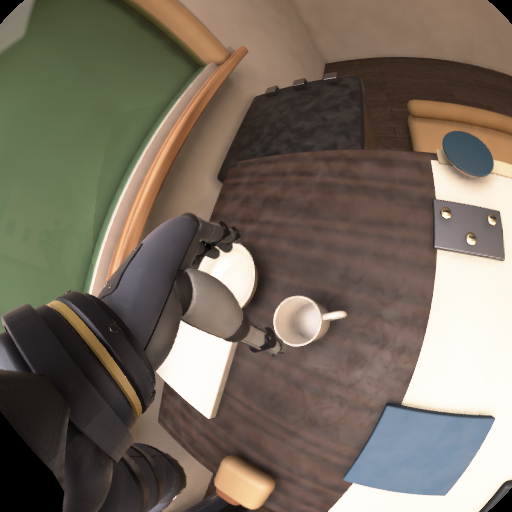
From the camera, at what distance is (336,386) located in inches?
12.68

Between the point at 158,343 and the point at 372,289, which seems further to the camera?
the point at 372,289

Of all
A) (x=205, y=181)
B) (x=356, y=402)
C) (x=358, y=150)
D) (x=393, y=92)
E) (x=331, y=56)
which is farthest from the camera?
(x=331, y=56)

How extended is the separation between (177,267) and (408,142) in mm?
1689

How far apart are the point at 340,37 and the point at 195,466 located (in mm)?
4292

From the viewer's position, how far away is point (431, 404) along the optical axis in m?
0.208

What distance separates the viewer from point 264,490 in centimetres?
24.7

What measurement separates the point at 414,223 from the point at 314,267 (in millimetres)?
233

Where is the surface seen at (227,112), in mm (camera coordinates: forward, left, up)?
(780, 129, 648)

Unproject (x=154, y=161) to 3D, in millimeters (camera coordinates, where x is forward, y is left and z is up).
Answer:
(460, 265, 246)

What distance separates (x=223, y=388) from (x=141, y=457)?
39.5 cm

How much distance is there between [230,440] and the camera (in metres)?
0.384

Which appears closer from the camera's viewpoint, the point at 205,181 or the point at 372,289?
the point at 372,289

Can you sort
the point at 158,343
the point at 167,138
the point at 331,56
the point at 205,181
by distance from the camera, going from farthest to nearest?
the point at 331,56 → the point at 205,181 → the point at 167,138 → the point at 158,343

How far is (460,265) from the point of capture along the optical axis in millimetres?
255

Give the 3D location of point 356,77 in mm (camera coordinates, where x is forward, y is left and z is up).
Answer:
(567, -418, 742)

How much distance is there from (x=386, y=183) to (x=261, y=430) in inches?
24.62

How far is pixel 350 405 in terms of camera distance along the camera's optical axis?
29.4 centimetres

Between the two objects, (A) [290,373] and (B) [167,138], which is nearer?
(A) [290,373]

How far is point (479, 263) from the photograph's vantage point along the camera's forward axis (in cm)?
22.9

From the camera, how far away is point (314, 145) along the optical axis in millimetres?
578

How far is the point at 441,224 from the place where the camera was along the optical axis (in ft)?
0.940

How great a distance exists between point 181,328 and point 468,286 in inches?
27.15
